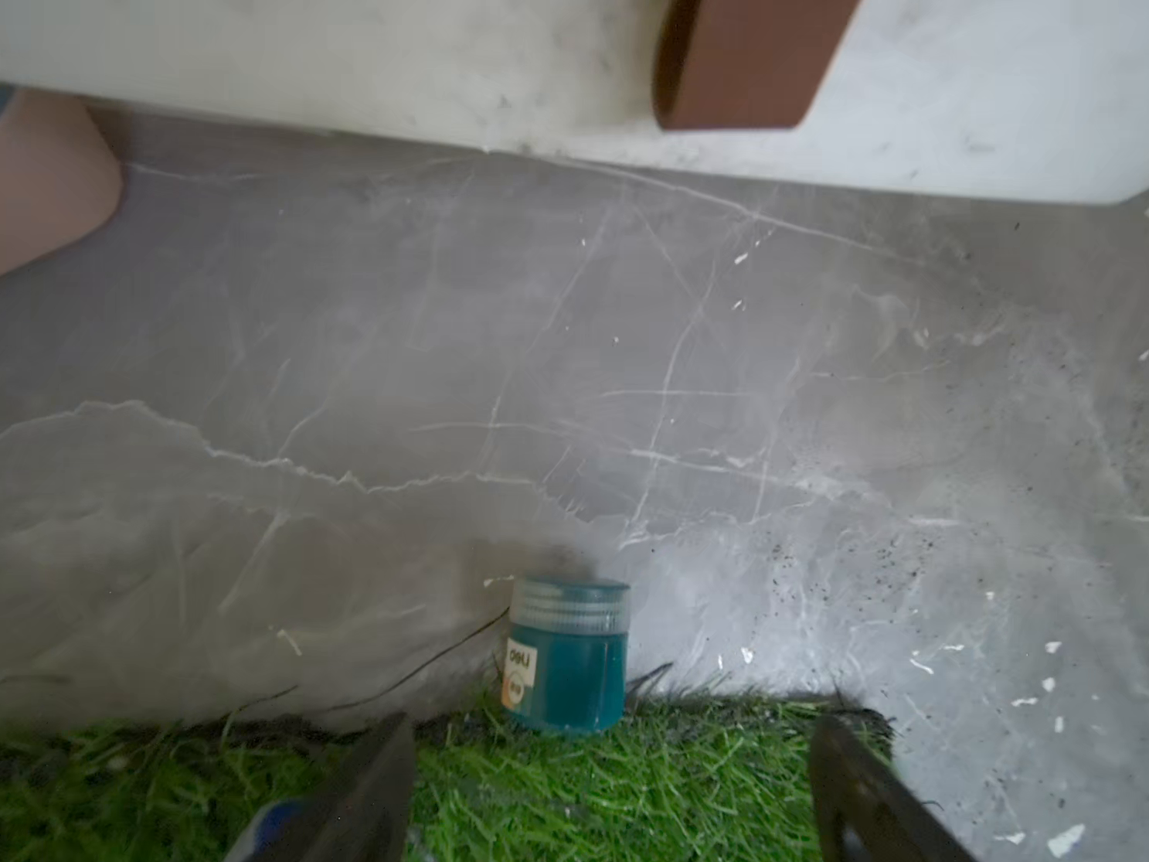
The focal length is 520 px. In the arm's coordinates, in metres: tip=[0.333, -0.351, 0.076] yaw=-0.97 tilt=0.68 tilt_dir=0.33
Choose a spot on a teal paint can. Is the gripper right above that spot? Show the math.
Teal paint can: at (567, 658)
Where the gripper would land: (573, 693)
Error right in the image: about -0.002 m
Error up in the image: about 0.008 m
Image right, in the arm's axes = (cos(yaw), sin(yaw)) = (cos(-0.97), sin(-0.97)) = (0.565, -0.825)
Image up, in the arm's axes = (-sin(yaw), cos(yaw)) = (0.825, 0.565)
Move = error right * image right + error up * image up = -0.002 * (0.565, -0.825) + 0.008 * (0.825, 0.565) = (0.005, 0.006) m
New position = tip + move = (0.333, -0.351) + (0.005, 0.006) = (0.338, -0.345) m
Distance to move = sqrt(0.005^2 + 0.006^2) = 0.008 m
Lined up (within 0.02 m)? 0.008 < 0.02, so yes
